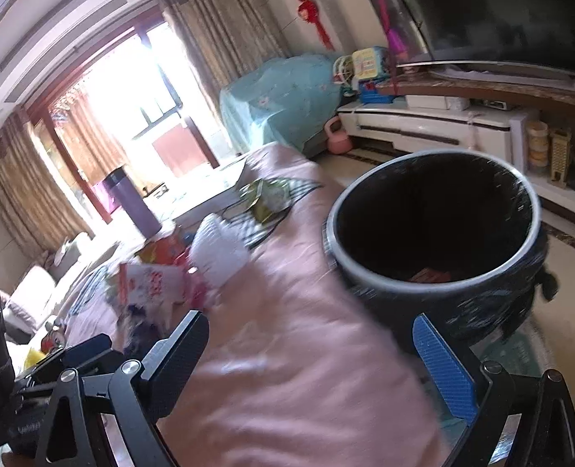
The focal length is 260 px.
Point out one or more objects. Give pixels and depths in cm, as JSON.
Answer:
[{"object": "black bin", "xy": [433, 241], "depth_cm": 29.9}, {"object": "pink-covered table", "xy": [299, 371], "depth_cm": 16.3}, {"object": "green packet", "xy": [269, 200], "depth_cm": 35.2}]

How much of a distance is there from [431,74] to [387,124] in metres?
0.378

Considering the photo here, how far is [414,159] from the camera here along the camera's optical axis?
27.2 cm

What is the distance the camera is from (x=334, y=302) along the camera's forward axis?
0.632 feet

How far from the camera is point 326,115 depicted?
1.591 metres

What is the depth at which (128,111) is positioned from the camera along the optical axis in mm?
2944

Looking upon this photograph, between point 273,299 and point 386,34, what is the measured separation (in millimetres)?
1256

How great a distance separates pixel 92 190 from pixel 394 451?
10.009ft

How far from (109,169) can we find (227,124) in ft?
7.660

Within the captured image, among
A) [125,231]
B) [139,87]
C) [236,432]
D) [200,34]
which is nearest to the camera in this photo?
[236,432]

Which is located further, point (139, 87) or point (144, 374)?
point (139, 87)

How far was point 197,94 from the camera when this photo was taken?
7.083ft

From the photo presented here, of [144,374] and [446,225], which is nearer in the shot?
[144,374]

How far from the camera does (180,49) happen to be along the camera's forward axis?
1.822 m

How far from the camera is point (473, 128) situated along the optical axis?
0.726 metres

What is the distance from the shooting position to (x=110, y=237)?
1603 mm

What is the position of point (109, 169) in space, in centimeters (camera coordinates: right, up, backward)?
(-270.0, 96.7, -311.3)

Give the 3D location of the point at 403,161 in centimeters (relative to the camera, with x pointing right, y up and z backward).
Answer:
(13.7, 8.8, -27.7)
